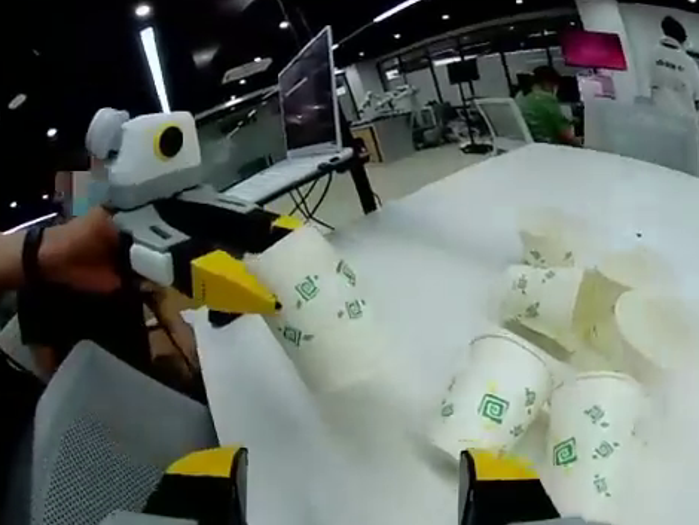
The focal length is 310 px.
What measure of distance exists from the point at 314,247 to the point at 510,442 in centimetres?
16.3

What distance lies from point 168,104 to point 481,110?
441.7cm

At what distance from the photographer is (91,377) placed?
20.6 cm

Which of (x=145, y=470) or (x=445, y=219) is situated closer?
(x=145, y=470)

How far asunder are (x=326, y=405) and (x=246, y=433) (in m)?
0.09

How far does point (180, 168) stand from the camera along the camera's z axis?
198 millimetres

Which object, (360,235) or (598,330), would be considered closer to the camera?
(598,330)

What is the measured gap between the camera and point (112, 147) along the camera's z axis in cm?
16.0

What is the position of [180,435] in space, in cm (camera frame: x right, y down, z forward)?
(-17.1, 16.7, 24.3)

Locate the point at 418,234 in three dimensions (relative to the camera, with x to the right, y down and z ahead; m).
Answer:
(0.118, -0.049, 0.522)

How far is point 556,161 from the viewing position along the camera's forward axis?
2.343 feet

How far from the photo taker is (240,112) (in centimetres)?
486.3

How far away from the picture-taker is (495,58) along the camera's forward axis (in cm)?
393.3

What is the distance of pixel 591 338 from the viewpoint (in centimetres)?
21.4

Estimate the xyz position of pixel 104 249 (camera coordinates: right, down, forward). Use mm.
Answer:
(-192, -17, 190)

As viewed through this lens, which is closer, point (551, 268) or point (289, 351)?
point (289, 351)

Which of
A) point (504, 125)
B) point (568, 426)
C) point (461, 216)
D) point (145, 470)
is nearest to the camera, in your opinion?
point (568, 426)

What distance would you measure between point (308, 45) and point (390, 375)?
0.61m

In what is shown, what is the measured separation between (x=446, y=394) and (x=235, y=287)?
146 millimetres

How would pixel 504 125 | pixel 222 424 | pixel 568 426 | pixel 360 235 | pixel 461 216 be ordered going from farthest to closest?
1. pixel 504 125
2. pixel 360 235
3. pixel 461 216
4. pixel 222 424
5. pixel 568 426

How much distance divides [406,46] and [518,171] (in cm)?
557.2

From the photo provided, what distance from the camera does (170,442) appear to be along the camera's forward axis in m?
0.23

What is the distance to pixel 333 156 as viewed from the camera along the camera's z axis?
1.683 feet
